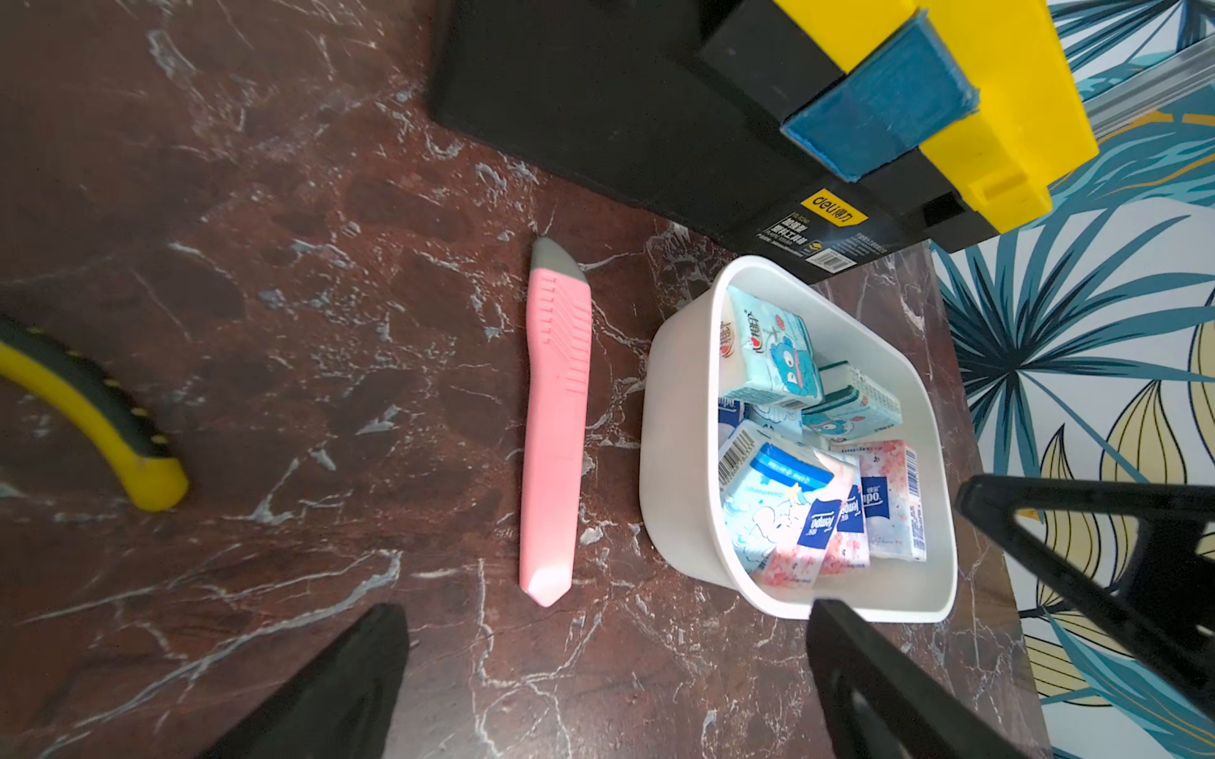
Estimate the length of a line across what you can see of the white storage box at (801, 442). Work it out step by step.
True size ≈ 16.5 cm
Edge pixels: (794, 618), (808, 286)
Size in the image = √((808 − 794)² + (618 − 286)²) = 332 px
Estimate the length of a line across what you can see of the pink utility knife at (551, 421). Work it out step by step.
True size ≈ 2.7 cm
Edge pixels: (527, 421), (585, 423)
Size in the image = √((585 − 527)² + (423 − 421)²) = 58 px
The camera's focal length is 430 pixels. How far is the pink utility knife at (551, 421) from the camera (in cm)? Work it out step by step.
Distance = focal length × true size / size in the image = 430 × 2.7 / 58 = 20.0 cm
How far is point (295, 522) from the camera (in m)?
0.144
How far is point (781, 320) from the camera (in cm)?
23.8
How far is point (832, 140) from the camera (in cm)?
19.8
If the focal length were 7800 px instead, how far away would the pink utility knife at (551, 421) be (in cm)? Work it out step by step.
Distance = focal length × true size / size in the image = 7800 × 2.7 / 58 = 363.1 cm
